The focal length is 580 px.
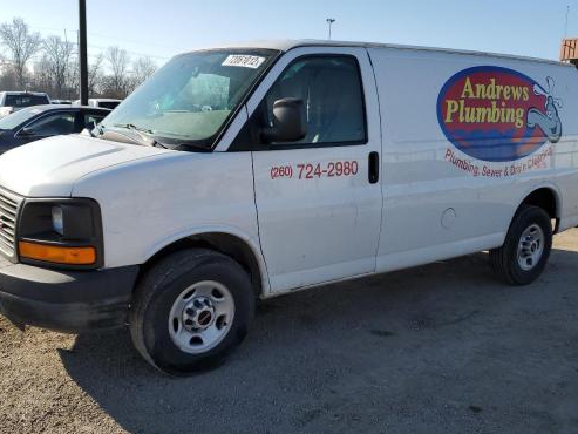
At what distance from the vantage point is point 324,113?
14.0 ft

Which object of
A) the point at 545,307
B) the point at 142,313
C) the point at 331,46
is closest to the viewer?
the point at 142,313

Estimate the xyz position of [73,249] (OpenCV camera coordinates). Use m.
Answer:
(-1.24, 0.19, 3.34)

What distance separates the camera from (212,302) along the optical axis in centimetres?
390

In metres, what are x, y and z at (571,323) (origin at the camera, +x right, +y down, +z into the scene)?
(2.49, 0.94, 5.13)

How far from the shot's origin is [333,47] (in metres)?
4.35

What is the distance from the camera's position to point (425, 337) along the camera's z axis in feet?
15.4

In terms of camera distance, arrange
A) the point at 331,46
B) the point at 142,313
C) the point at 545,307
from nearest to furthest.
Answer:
the point at 142,313 → the point at 331,46 → the point at 545,307

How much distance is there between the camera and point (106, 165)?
3473mm

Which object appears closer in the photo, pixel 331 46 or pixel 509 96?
pixel 331 46

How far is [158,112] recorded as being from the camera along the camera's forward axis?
433 cm

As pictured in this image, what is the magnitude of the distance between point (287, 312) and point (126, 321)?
5.95 feet

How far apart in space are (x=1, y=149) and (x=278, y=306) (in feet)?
23.6

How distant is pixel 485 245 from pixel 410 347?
1.65m

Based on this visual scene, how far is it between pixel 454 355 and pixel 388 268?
0.87 m

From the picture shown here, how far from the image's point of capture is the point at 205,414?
11.2 ft

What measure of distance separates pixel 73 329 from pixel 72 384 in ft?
1.93

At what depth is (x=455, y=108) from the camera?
16.7 feet

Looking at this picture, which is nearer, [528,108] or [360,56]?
[360,56]

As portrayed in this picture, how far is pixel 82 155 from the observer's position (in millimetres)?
3766

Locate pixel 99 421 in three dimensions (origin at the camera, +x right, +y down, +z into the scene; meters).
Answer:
(-1.10, 1.18, 3.32)

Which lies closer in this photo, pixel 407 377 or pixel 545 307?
pixel 407 377

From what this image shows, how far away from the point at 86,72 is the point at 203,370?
40.8 ft
